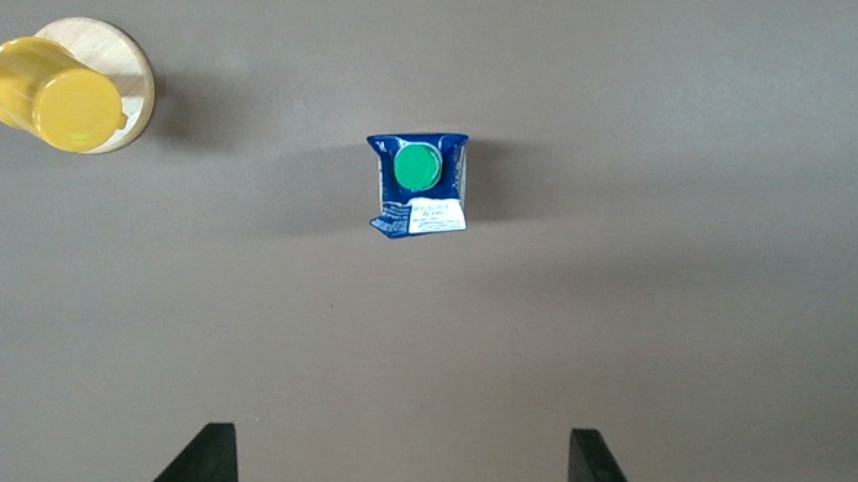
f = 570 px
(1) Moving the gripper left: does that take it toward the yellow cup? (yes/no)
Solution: yes
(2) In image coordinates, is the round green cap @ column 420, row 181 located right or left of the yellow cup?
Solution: right
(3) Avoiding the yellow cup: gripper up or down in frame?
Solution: down
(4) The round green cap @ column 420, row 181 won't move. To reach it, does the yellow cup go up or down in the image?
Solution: down
